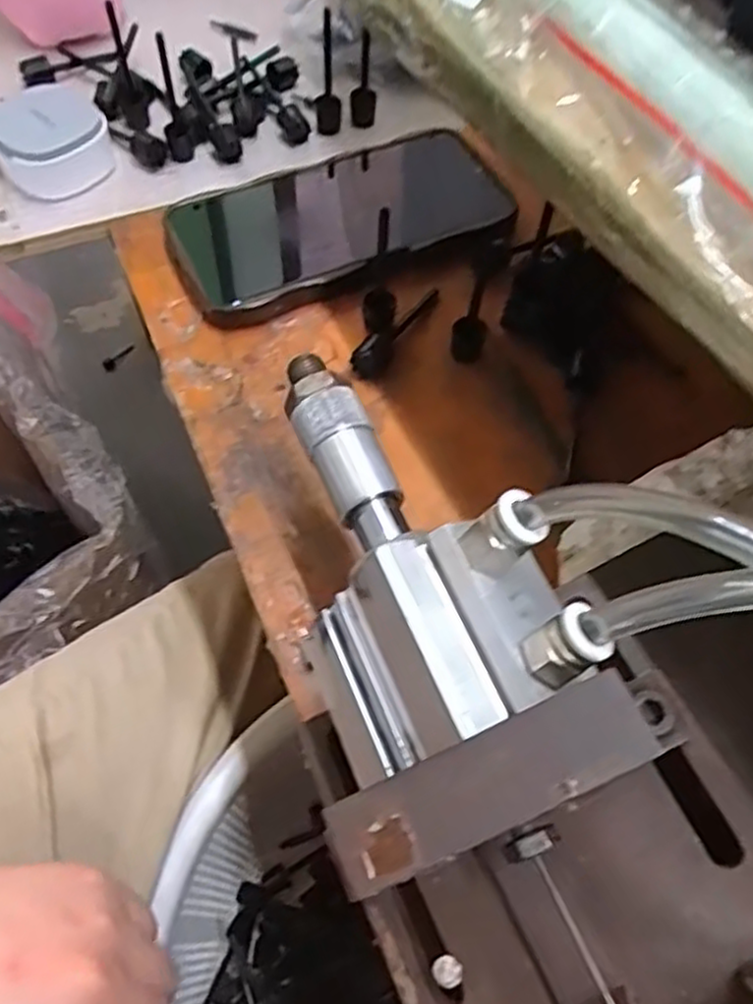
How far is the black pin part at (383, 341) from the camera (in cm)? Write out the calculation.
Edges: (434, 289), (365, 380)
True size ≈ 5.3 cm
Size in the image = sqrt((434 - 365)^2 + (380 - 289)^2) = 114 px
Focal length ≈ 730 px
Depth = focal length * true size / size in the image = 730 * 5.3 / 114 = 33.9 cm
